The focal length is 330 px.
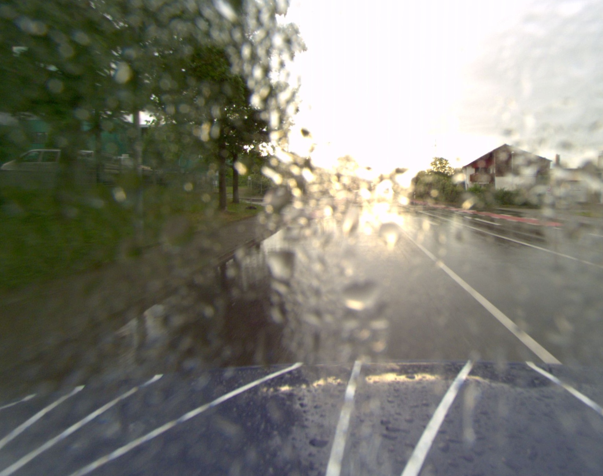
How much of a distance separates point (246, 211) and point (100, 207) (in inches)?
308

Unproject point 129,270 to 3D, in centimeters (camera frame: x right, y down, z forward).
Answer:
(-326, 56, 742)

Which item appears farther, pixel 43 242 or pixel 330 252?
pixel 330 252

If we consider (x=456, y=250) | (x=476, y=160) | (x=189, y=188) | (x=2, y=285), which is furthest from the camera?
(x=476, y=160)

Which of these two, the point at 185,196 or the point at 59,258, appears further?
the point at 185,196

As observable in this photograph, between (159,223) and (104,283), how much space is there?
6858mm

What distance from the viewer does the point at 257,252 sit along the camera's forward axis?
30.8 feet

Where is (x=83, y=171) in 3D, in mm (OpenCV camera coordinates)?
(-10407, -3414, 18241)

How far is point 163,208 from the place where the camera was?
50.1 feet

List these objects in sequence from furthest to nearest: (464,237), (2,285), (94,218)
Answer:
(94,218)
(464,237)
(2,285)

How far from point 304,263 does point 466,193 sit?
36859mm

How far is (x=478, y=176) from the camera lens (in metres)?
47.9

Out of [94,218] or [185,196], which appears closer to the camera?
[94,218]

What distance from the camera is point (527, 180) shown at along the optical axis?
137 feet

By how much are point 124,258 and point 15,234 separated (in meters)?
1.75

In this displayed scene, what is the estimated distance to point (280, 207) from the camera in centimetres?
2418

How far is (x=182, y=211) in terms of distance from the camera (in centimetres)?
1600

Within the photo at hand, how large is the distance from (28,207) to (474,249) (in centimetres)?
1163

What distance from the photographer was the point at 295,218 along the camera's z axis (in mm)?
17002

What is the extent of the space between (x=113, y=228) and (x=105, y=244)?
3748 mm

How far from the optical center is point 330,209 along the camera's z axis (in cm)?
2425

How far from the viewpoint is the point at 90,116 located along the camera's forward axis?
263 inches

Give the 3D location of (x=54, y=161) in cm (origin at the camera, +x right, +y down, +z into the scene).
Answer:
(-475, -157, 742)
